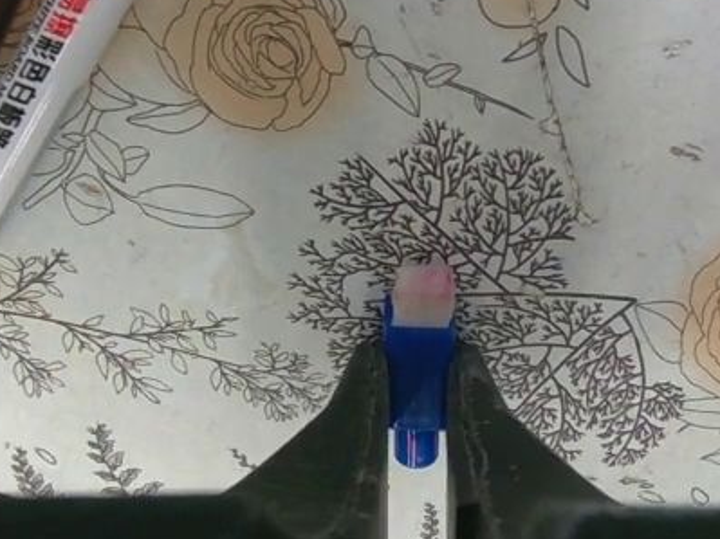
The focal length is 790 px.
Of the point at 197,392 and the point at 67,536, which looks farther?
the point at 197,392

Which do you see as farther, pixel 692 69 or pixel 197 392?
pixel 197 392

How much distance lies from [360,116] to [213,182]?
2.9cm

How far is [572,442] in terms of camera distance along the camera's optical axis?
15.7 cm

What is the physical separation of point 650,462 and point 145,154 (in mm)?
116

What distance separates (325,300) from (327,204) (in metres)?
0.02

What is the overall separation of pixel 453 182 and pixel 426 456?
0.05m

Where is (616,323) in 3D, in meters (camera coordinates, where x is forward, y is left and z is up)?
(0.144, -0.048, -0.010)

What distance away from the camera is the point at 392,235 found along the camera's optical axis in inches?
5.51

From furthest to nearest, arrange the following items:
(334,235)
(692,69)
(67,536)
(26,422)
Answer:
(26,422) > (334,235) > (692,69) > (67,536)

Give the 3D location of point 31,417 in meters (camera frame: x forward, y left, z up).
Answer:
(0.167, 0.067, -0.031)

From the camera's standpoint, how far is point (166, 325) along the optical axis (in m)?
0.15

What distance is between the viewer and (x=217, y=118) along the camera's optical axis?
133 mm

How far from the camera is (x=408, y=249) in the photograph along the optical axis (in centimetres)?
14.1

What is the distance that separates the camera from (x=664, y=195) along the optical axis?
131 mm

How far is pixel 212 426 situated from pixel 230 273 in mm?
37

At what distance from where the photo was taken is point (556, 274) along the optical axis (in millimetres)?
140

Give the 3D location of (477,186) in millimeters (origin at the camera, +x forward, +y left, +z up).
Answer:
(134, -20, 14)

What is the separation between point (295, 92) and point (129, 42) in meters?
0.03

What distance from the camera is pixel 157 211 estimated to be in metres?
0.14

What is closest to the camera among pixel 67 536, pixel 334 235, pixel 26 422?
pixel 67 536

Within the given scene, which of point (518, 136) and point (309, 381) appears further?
point (309, 381)

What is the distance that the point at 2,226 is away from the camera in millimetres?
146
